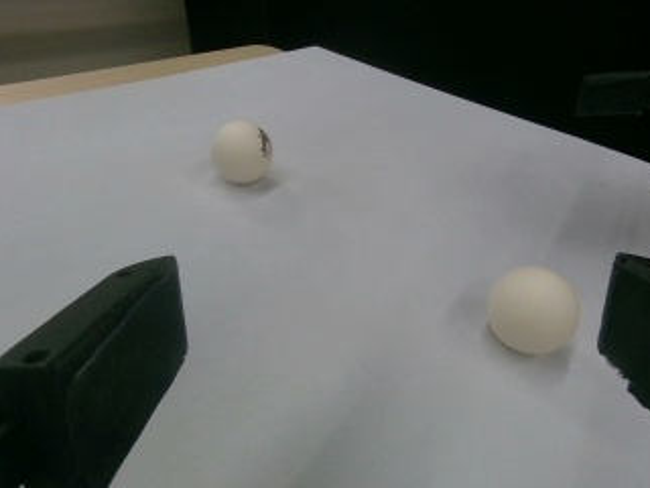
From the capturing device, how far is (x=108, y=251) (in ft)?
0.772

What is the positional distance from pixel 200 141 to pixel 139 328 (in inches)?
11.33

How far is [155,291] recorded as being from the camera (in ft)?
0.257

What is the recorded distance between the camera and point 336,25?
1112 millimetres

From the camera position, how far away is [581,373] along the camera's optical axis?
19.9 cm

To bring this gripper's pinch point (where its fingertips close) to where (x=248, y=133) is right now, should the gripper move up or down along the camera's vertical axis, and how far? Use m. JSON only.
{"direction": "up", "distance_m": 0.076}

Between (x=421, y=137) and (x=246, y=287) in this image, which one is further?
(x=421, y=137)

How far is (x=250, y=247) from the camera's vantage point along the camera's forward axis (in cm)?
24.9

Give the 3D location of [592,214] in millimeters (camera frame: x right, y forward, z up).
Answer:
(197, 314, 22)

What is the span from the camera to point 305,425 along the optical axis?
6.64 inches

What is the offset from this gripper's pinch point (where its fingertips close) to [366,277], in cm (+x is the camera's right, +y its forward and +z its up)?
(0.7, 12.5, -1.1)

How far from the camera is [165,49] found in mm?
1605

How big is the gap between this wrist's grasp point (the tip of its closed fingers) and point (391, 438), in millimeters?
86

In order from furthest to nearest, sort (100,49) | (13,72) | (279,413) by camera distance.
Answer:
(100,49)
(13,72)
(279,413)

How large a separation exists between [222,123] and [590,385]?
0.316 metres

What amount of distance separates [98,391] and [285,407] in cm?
11.9

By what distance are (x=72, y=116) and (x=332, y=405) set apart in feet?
1.003

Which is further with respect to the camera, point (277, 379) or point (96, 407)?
point (277, 379)

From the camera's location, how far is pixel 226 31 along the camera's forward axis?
4.288 ft

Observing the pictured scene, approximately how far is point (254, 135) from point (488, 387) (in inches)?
7.69

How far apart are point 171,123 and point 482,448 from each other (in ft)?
1.040

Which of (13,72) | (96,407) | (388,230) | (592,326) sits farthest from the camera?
(13,72)

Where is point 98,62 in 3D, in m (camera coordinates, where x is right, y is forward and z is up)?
(-0.730, 1.455, 0.588)

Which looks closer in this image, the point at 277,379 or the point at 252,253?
the point at 277,379

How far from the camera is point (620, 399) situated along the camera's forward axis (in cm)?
18.9

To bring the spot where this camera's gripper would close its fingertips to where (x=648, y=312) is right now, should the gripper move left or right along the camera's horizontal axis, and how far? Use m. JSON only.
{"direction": "right", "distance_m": 0.037}

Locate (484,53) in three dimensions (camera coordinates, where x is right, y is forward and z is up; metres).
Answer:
(0.315, 0.852, 0.375)
